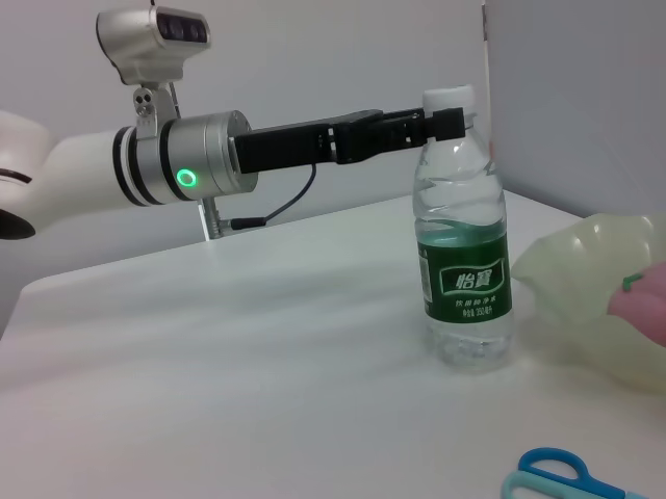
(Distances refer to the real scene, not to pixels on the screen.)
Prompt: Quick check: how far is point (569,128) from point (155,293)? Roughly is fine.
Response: Around 47cm

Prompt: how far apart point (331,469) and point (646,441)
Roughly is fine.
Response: Around 17cm

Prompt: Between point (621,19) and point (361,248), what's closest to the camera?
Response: Point (621,19)

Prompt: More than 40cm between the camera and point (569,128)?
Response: Yes

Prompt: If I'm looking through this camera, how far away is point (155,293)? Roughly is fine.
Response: Around 63cm

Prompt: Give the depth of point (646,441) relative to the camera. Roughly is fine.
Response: Around 34cm

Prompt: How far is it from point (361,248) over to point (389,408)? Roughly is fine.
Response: Around 29cm

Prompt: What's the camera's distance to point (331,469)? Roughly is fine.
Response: Around 35cm

